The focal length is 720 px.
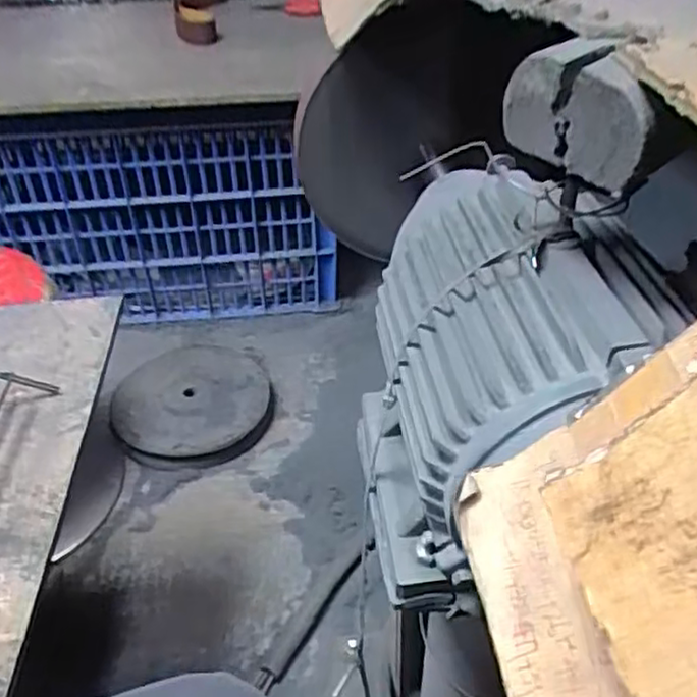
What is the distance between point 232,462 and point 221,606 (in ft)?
0.92

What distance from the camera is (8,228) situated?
4.576ft

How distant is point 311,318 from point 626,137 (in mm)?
1327

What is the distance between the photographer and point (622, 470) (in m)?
0.19

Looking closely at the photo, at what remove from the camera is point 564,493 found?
0.676ft

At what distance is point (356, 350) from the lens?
1550 millimetres

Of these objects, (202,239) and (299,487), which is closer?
(299,487)

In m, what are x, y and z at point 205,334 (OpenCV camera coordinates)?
(-0.305, -0.029, 1.535)

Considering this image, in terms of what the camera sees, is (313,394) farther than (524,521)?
Yes

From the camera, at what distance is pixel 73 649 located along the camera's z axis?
3.391ft

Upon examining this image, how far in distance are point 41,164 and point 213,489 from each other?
26.82 inches

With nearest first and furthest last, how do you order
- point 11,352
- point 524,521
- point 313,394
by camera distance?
point 524,521 < point 11,352 < point 313,394

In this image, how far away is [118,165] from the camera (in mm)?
1359

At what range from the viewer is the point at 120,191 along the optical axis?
55.74 inches

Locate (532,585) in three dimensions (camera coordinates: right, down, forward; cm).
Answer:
(6.4, 8.2, 25.0)

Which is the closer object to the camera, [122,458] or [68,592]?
[68,592]

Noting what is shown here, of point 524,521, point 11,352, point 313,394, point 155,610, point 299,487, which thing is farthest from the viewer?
point 313,394

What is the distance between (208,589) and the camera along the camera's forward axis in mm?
1072

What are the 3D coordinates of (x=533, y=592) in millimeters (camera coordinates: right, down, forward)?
(64, 84, 248)

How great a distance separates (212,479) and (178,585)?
208mm

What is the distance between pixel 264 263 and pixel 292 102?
376mm

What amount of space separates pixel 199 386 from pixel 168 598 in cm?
41.7

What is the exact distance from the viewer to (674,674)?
16.1 centimetres
